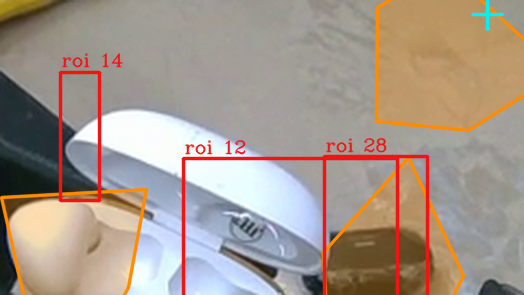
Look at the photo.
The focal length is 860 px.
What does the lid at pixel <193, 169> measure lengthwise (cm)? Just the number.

4.9

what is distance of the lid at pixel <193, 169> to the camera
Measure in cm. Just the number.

15.3

